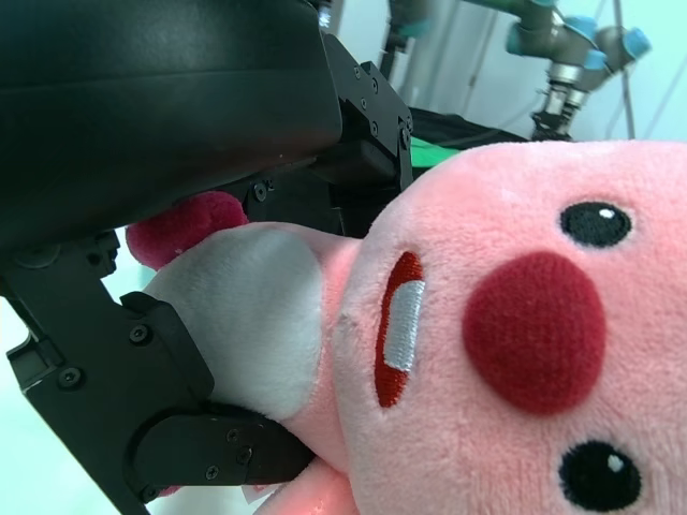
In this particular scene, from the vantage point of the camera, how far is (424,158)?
78.6 cm

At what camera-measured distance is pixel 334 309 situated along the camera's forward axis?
88mm

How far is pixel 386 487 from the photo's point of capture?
2.78 inches

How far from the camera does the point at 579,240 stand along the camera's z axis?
0.211 ft

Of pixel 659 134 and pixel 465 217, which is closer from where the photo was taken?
pixel 465 217

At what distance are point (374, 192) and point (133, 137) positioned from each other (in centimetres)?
8.6

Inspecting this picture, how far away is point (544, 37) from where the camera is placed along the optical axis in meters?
0.974

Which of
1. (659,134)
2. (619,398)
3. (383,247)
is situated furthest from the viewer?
(659,134)

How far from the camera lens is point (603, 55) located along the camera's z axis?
40.10 inches

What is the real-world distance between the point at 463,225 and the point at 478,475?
3.8 cm

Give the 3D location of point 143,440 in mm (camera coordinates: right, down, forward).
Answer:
(-39, 35, 80)

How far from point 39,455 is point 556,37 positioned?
116.5 cm

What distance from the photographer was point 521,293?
63 millimetres

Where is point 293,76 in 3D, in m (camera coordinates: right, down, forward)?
(-0.010, -0.034, 0.079)

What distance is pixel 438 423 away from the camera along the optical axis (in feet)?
0.216

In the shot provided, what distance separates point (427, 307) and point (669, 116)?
2094 millimetres

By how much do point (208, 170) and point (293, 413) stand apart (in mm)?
52

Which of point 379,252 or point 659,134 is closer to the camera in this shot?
point 379,252

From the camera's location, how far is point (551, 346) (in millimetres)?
59

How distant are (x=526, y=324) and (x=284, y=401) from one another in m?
0.052

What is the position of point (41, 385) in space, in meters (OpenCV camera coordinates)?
(-0.051, 0.021, 0.069)

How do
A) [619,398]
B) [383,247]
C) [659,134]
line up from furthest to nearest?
[659,134], [383,247], [619,398]
